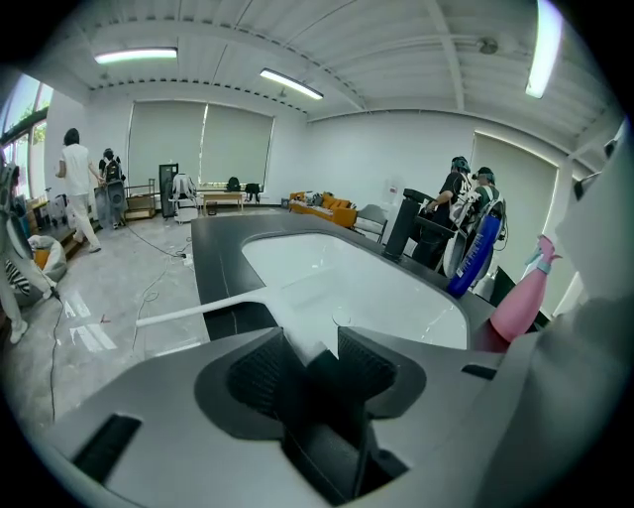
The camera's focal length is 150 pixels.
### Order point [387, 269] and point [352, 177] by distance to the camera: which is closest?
Point [387, 269]

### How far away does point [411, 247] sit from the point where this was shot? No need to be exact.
Approx. 2.5 metres

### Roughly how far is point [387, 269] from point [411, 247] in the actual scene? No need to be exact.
Approx. 2.7 metres

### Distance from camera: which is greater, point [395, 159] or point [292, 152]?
Point [292, 152]

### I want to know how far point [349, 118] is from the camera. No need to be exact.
Approx. 2.9 metres

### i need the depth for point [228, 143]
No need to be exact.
Approx. 3.0 metres

